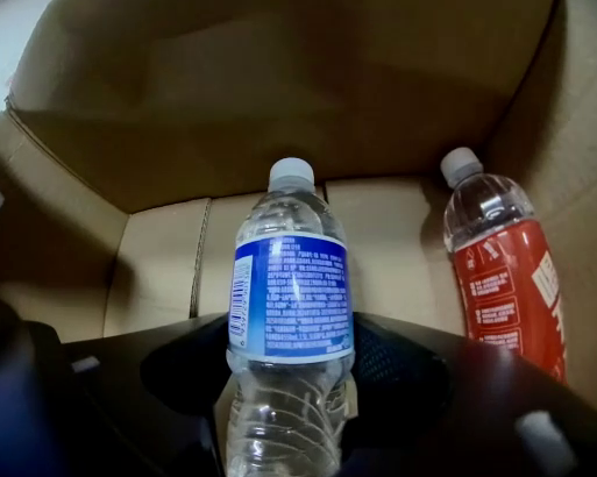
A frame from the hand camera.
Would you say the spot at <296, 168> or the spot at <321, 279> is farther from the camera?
the spot at <296, 168>

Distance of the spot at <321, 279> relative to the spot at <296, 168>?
6 centimeters

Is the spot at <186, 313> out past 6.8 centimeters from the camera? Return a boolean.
true

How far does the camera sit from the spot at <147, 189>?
14 centimeters

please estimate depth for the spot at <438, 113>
9 centimeters

